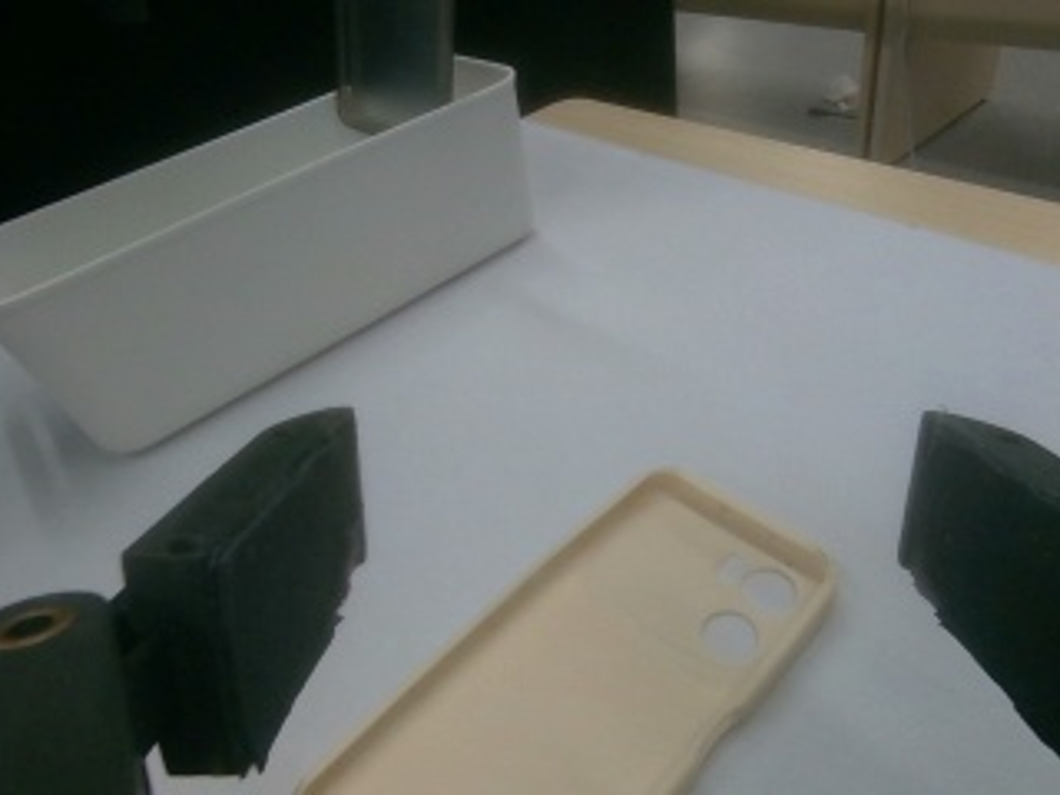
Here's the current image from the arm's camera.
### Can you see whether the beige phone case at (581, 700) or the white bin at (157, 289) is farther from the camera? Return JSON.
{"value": "white bin"}

